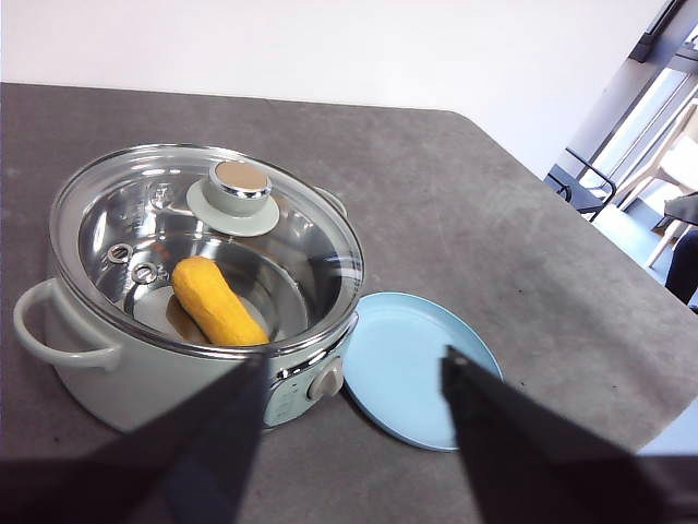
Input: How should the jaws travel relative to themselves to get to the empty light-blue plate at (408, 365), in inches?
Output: 2.2 inches to the right, 8.8 inches down, 14.0 inches forward
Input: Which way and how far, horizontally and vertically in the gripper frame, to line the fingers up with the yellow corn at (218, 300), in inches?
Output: 4.5 inches to the left, 4.0 inches down
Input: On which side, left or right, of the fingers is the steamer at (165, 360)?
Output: left
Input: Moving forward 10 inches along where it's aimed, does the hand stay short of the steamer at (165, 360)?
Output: no
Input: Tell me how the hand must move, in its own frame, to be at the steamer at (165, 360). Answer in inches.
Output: 4.7 inches to the left, 3.7 inches down, 6.1 inches forward
